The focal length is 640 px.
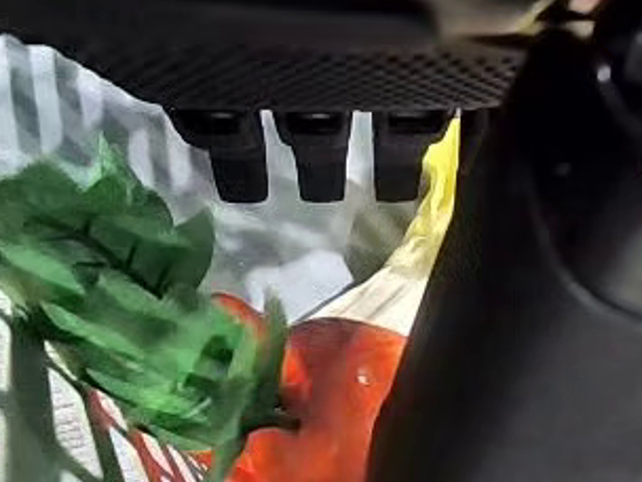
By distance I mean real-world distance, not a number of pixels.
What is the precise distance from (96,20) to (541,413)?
5.7 centimetres

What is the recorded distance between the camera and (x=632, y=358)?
1.95 inches

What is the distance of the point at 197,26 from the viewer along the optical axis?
6.7 centimetres

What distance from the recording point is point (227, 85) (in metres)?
0.087

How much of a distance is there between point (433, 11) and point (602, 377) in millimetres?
35

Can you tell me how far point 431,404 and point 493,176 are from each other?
2.4 cm

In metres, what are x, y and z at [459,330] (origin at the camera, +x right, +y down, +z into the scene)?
(0.013, 0.009, 0.060)

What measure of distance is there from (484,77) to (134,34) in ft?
0.131

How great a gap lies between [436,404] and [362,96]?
0.044m

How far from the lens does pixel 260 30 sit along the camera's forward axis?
6.6 cm

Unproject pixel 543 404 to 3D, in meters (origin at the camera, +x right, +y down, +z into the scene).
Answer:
(0.020, 0.014, 0.054)

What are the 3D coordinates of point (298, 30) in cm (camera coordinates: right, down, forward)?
(-0.2, -2.1, 6.5)

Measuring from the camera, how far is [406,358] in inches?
2.77

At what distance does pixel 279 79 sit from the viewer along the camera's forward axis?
0.083 meters

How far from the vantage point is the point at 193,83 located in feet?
0.281

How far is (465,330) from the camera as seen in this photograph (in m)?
0.058

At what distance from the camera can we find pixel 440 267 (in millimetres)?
66
